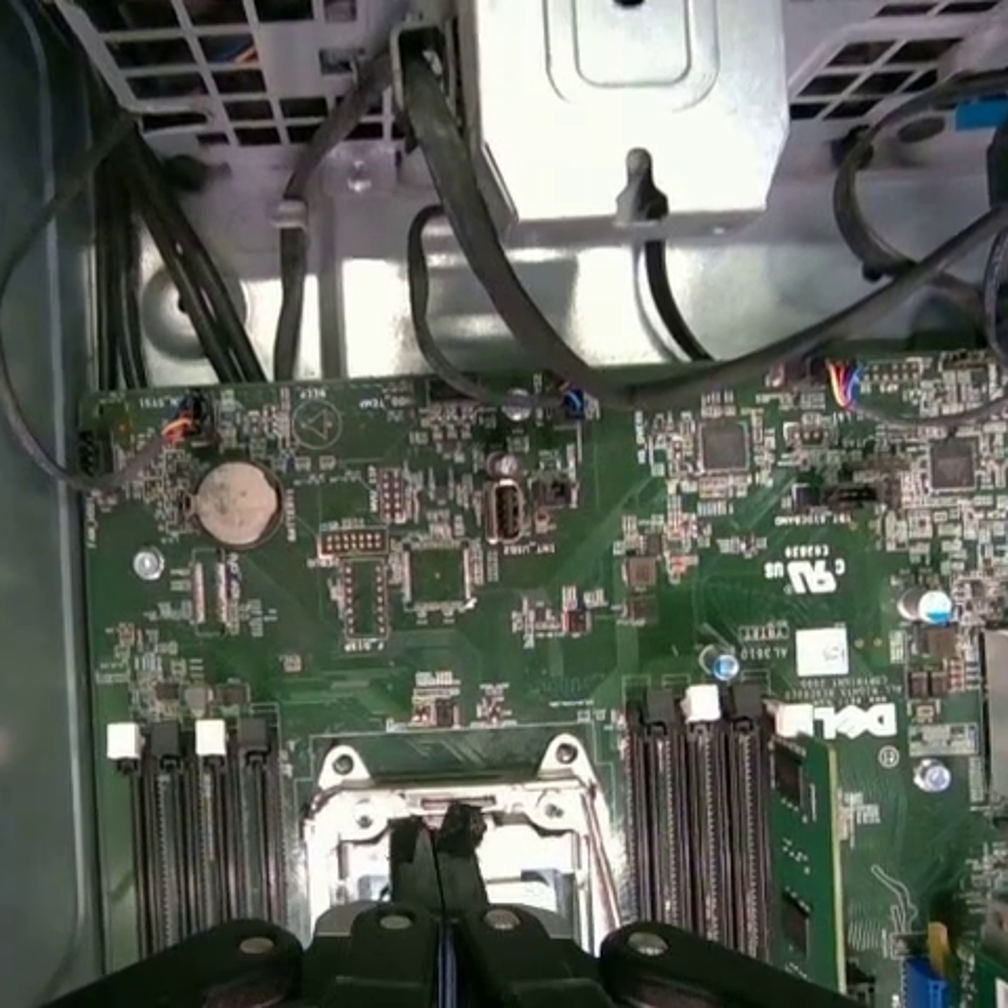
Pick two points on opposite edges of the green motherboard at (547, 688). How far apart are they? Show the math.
Actual size ≈ 22.9 cm
Endpoints: (93, 685), (985, 691)
Size in pixels = √((985 − 93)² + (691 − 685)²) = 892 px
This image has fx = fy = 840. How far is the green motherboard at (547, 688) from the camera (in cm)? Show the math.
Depth = focal length × actual size ÷ size in pixels = 840 × 22.9 ÷ 892 = 21.6 cm
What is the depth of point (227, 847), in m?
0.209
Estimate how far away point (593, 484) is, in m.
0.212
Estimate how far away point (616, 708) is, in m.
0.211
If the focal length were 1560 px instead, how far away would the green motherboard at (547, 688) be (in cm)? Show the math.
Depth = focal length × actual size ÷ size in pixels = 1560 × 22.9 ÷ 892 = 40.0 cm
